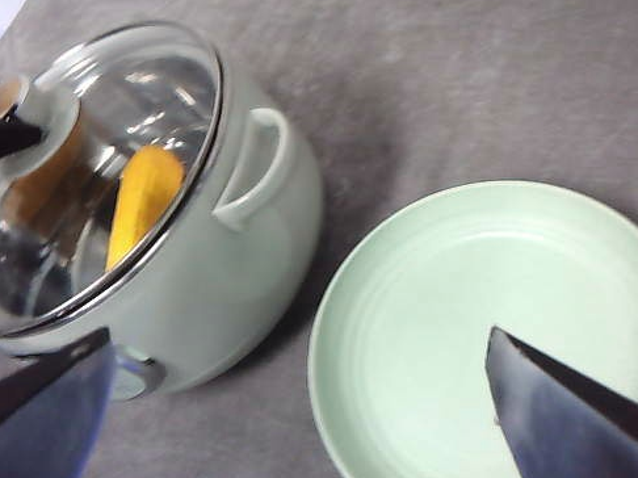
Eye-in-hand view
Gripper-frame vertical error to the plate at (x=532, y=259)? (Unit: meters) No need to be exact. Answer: 0.07 meters down
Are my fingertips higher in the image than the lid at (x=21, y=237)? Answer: no
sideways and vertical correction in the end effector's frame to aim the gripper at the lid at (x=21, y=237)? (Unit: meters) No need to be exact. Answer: 0.21 meters left; 0.09 meters down
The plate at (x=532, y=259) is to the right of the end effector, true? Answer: yes
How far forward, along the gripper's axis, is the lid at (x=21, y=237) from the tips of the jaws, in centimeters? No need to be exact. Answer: 29 centimeters
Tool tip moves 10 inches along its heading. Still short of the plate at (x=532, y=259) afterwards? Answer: no
